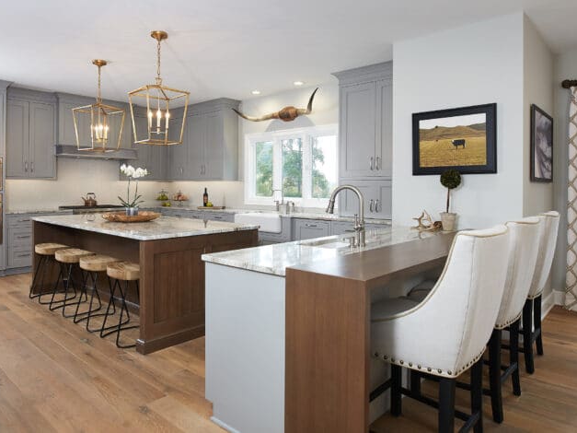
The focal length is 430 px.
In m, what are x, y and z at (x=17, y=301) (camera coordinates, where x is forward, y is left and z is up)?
(4.49, 2.88, -0.90)

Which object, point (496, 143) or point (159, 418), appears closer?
point (159, 418)

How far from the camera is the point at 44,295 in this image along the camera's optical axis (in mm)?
4819

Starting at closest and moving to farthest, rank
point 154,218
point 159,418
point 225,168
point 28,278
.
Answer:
point 159,418 → point 154,218 → point 28,278 → point 225,168

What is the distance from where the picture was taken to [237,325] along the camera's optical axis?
2115 millimetres

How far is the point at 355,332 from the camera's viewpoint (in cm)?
161

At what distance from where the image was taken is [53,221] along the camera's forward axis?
436 cm

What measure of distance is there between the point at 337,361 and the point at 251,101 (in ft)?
18.6

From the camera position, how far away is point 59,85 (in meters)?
5.84

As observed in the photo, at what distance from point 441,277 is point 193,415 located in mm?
1527

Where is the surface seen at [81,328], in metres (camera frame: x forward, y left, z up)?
(3.70, 1.80, -0.97)

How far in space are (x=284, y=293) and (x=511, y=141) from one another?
2.59 meters

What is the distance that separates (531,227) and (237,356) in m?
1.66

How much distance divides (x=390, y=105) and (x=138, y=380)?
3.65 metres

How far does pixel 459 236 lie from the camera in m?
1.59

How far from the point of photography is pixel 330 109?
582 centimetres

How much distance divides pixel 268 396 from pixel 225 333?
386mm

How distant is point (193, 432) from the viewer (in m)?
2.15

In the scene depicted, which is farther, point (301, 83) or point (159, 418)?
point (301, 83)

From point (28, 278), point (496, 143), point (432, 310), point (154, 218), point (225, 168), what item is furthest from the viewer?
point (225, 168)

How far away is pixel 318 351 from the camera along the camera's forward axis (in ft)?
5.69

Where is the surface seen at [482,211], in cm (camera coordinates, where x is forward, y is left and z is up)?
(368, -161, 4)
